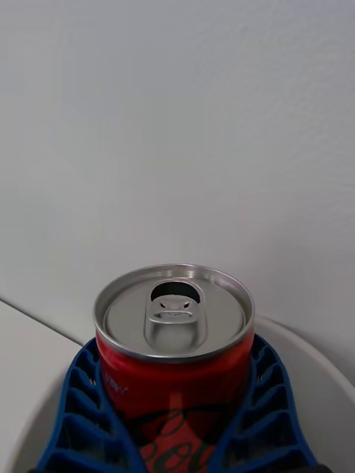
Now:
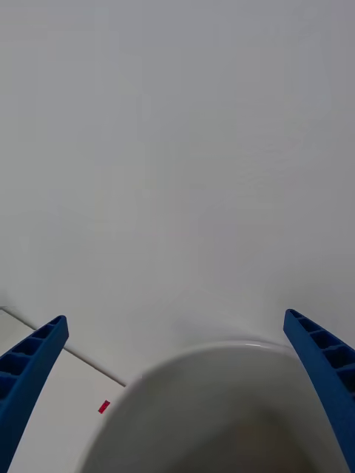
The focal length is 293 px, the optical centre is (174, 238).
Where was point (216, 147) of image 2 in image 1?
[163, 89]
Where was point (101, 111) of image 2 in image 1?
[31, 45]
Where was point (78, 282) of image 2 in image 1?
[33, 248]
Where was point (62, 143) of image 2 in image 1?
out of view
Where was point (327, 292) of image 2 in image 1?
[283, 253]
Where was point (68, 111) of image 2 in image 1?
out of view
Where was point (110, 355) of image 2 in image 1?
[75, 322]
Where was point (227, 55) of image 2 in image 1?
out of view
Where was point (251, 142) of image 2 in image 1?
[201, 81]
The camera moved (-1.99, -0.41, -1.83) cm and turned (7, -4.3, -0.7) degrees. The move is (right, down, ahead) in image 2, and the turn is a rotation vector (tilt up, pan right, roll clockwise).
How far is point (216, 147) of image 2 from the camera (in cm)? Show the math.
Match in image 1: (163, 89)
Lens distortion: small
With the camera's turn undone = (163, 89) rotated by (-7, 4.3, 0.7) degrees = (187, 132)
Parallax in x = 187 - 216 = -29 px
Pixels from centre = 187 - 174 = 13 px
Depth = (focal length * move right - pixels from centre * move ahead) / parallax = (293 * (-1.99) - 13 * (-1.83)) / (-29) = (-583.07 - (-23.79)) / (-29) = -559.28 / (-29) = 19.3 cm
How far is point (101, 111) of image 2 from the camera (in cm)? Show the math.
Match in image 1: (31, 45)
Lens distortion: too large to triangulate
Depth ≈ 22.5 cm
